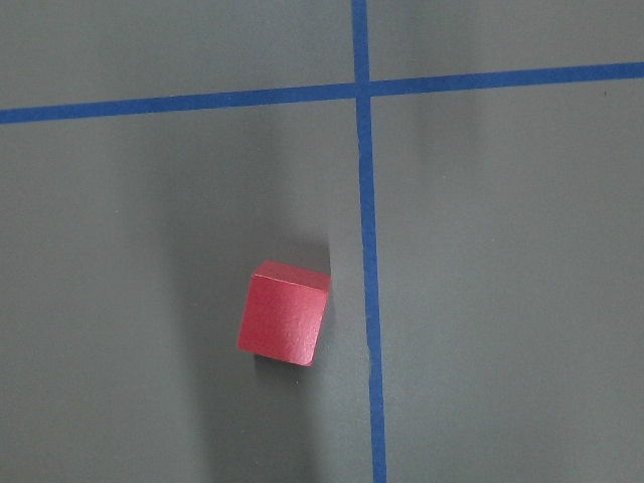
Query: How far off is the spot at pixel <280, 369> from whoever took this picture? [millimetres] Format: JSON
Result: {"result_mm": 350}
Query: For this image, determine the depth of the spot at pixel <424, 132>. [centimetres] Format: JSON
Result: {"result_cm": 32.1}
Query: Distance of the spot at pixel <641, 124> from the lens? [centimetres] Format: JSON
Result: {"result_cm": 31.2}
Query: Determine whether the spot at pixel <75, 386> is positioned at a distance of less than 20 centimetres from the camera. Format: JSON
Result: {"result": false}
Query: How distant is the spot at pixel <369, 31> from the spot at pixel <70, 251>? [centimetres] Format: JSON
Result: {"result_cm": 26.8}
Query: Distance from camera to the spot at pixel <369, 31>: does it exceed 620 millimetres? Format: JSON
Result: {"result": false}
